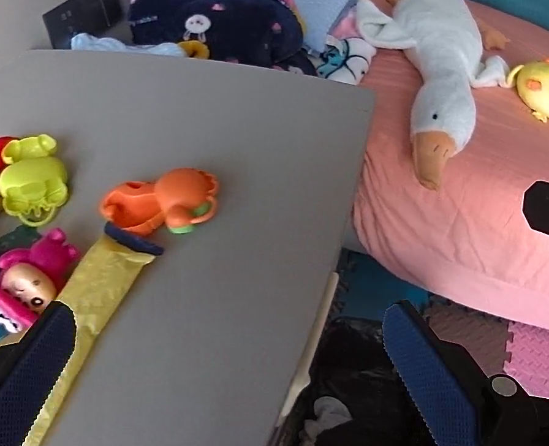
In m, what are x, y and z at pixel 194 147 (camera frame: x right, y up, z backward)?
(-0.063, 0.059, -0.290)

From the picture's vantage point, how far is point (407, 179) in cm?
73.9

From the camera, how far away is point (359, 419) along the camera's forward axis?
788 mm

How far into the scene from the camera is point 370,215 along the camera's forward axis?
83.6cm

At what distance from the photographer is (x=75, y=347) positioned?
175mm

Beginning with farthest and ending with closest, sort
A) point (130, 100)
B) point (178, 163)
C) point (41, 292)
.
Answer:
1. point (130, 100)
2. point (178, 163)
3. point (41, 292)

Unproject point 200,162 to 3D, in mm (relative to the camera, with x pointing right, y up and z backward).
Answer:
(-56, 46, -280)

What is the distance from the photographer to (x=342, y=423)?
782 mm

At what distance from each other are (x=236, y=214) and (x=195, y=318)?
3.03 inches

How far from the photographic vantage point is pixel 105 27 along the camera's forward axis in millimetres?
566

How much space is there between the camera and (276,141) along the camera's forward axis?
29.5 cm

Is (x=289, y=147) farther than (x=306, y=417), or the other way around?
(x=306, y=417)

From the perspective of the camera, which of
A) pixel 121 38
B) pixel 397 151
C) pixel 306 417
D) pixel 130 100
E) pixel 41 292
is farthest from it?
pixel 306 417

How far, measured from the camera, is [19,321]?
0.168 m

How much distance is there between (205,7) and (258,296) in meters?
0.495

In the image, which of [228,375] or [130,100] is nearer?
[228,375]

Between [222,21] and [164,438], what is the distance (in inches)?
21.22

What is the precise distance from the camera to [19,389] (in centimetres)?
6.6

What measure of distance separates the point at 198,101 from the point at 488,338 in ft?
3.339

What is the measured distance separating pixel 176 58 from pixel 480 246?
0.750m

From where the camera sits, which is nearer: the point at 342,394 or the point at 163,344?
the point at 163,344

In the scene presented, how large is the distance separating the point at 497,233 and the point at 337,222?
2.219 feet

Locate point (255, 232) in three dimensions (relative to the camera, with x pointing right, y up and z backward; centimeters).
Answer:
(-1.2, -0.6, -24.2)
